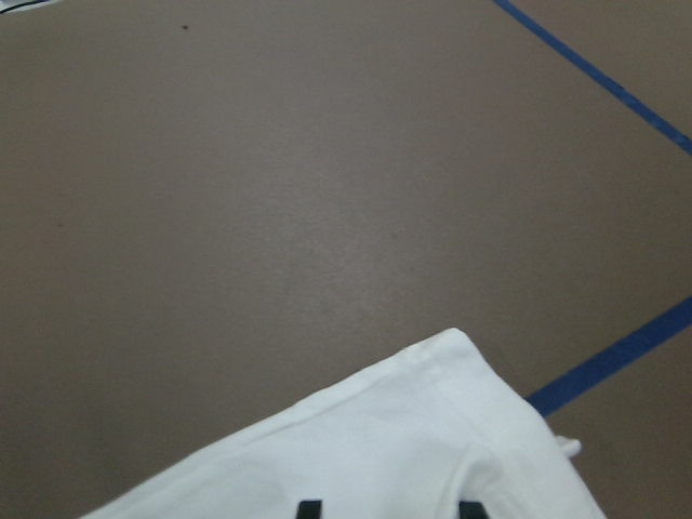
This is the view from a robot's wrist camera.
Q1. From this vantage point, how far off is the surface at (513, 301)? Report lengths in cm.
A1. 24 cm

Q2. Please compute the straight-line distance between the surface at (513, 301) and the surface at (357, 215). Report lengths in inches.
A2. 4 in

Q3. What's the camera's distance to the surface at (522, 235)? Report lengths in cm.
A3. 26 cm

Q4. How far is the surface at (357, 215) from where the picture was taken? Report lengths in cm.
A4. 27 cm

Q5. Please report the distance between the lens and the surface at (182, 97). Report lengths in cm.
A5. 32 cm

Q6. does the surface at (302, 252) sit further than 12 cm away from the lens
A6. yes

